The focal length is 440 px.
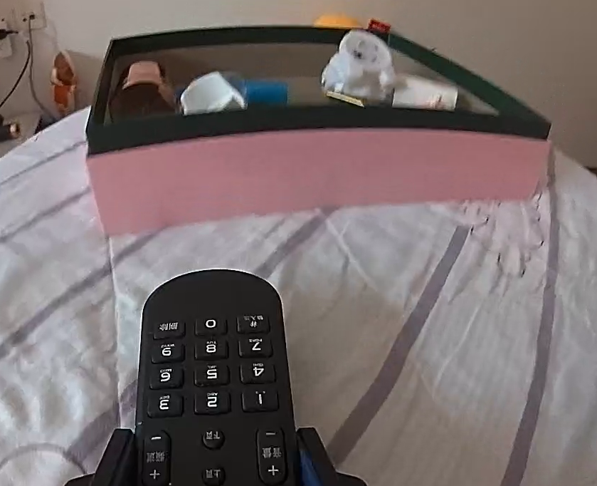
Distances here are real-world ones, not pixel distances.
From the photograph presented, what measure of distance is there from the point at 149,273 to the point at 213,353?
0.074 meters

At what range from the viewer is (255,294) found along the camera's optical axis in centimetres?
14.2

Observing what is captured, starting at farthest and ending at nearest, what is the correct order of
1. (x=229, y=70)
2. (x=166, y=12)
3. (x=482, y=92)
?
(x=166, y=12) → (x=229, y=70) → (x=482, y=92)

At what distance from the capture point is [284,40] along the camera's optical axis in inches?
15.70

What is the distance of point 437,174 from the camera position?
247mm

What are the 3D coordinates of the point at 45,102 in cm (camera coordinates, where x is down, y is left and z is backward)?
(-45.7, 71.8, -111.2)

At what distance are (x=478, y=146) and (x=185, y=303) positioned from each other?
0.197 m

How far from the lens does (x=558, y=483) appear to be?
12.0cm

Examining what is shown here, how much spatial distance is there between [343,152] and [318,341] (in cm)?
10.3

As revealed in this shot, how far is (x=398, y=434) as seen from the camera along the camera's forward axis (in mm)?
134

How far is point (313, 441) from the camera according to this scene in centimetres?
10.4

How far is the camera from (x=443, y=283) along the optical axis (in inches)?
7.79

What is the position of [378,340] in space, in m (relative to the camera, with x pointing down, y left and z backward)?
(0.036, -0.032, -0.166)

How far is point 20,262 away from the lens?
18.2cm

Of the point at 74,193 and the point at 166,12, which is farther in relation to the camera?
the point at 166,12

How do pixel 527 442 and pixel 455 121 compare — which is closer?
pixel 527 442

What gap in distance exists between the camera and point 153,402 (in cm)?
11.0

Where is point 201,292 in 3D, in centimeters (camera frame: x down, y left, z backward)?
(1.6, 3.2, -14.1)

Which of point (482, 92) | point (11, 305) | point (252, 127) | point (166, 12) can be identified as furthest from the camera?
point (166, 12)

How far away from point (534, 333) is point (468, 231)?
7.4 cm

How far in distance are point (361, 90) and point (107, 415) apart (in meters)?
0.280

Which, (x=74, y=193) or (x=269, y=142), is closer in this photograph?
(x=269, y=142)

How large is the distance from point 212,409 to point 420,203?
186 millimetres
